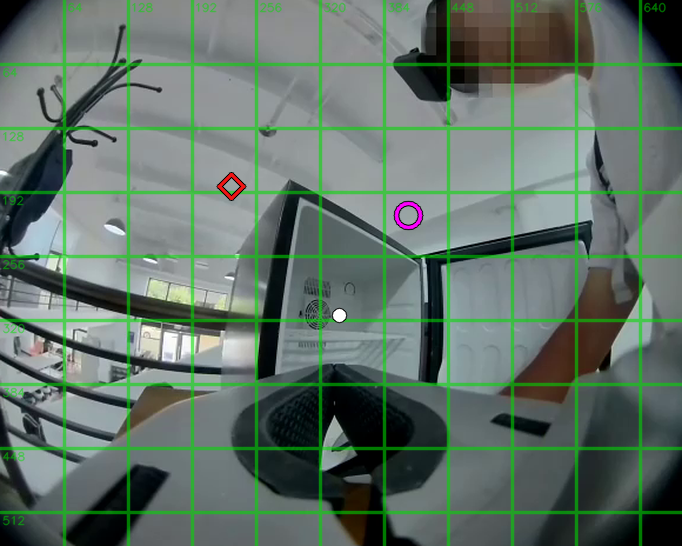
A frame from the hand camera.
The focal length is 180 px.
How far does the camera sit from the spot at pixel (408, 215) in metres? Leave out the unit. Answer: 2.70
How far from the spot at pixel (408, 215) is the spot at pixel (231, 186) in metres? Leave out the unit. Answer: 3.89
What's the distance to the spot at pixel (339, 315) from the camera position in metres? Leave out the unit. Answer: 0.53
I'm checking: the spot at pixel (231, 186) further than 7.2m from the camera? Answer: Nope
